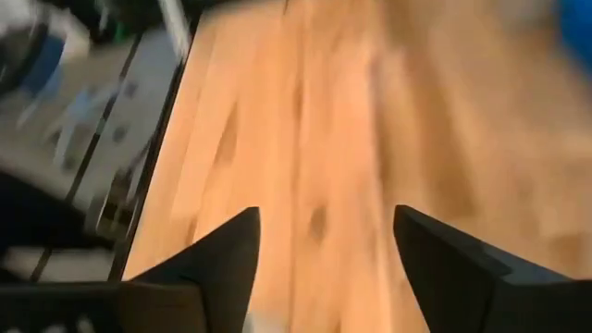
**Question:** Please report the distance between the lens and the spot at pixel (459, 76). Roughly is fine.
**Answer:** Maybe 0.34 m.

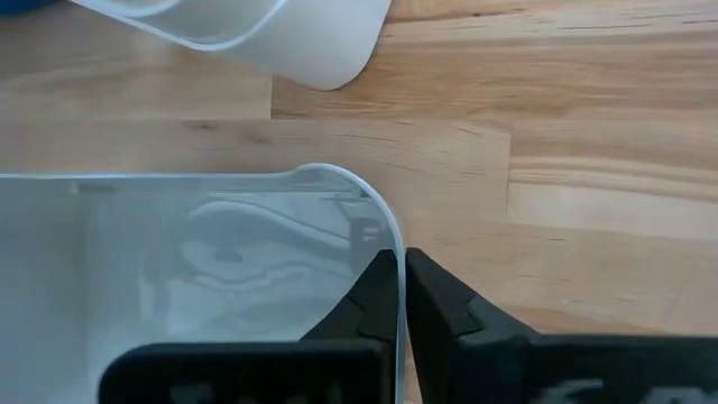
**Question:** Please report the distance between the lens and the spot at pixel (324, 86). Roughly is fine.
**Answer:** Maybe 0.17 m.

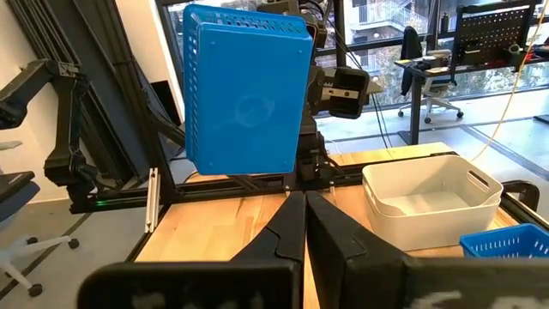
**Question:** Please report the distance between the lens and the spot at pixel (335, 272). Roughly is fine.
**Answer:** Maybe 0.07 m.

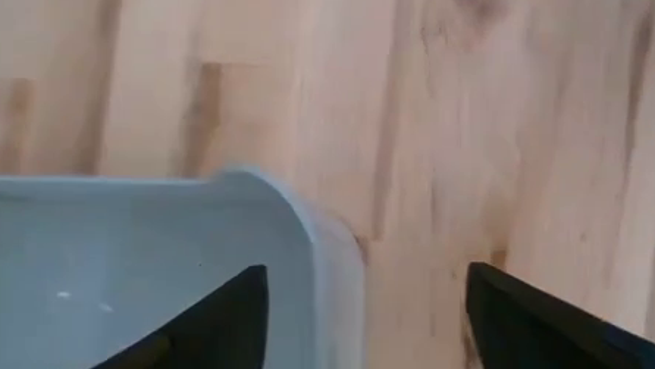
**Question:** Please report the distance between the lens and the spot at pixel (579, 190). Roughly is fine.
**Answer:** Maybe 0.16 m.

